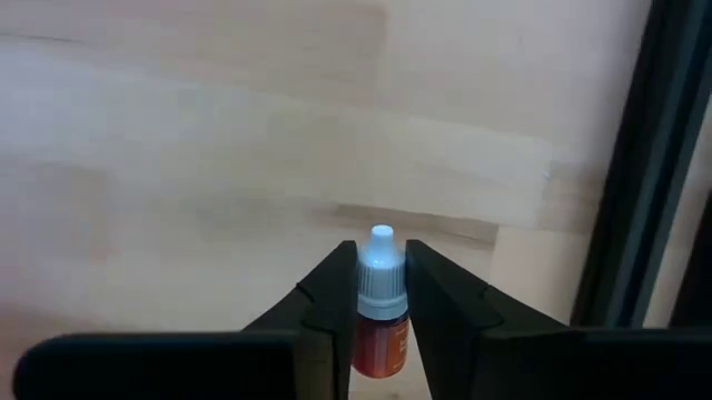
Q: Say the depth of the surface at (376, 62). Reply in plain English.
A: The surface at (376, 62) has a depth from the camera of 15.8 cm.
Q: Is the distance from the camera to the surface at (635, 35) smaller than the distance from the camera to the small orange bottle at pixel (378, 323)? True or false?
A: False.
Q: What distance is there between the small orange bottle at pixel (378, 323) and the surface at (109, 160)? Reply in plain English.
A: The small orange bottle at pixel (378, 323) and the surface at (109, 160) sit about 14.0 cm from each other.
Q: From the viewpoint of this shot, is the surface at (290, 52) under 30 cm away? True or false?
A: True.
